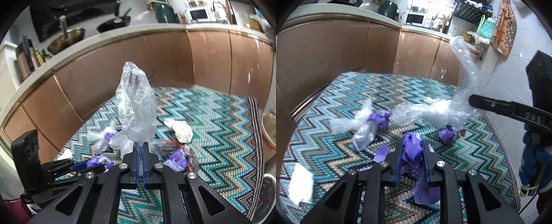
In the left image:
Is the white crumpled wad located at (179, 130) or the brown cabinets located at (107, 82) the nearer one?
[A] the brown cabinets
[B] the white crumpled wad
B
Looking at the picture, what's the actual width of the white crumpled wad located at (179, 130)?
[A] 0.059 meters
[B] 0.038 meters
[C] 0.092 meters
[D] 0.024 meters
B
